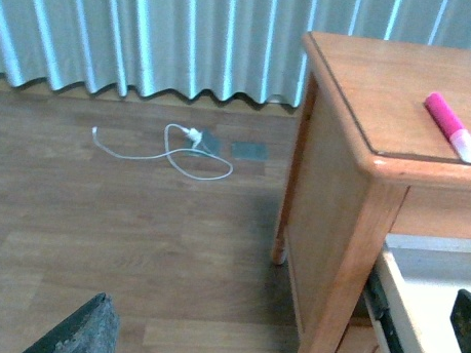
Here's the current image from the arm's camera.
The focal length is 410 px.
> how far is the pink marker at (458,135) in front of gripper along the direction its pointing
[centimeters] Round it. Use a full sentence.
Looking down the gripper's axis, the fingertips are behind the pink marker at (458,135) by 29 cm.
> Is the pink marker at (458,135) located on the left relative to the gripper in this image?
nope
